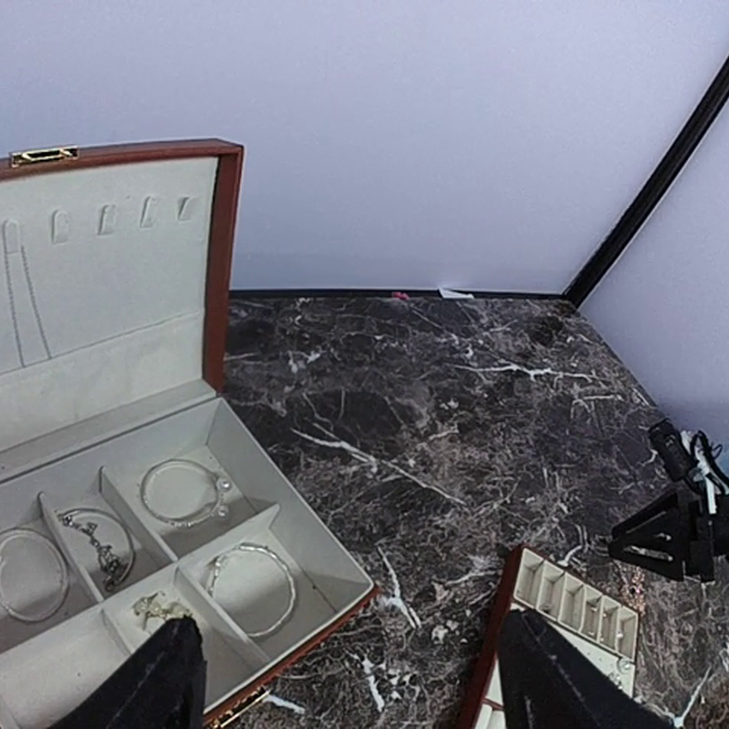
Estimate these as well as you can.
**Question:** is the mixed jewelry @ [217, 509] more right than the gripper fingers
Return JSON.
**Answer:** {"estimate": false}

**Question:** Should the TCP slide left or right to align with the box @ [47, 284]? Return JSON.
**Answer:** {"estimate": "left"}

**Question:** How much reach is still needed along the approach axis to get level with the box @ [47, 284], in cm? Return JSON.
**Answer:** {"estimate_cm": 17.3}

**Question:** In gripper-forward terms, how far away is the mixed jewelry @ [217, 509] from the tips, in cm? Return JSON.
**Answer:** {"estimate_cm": 21.6}

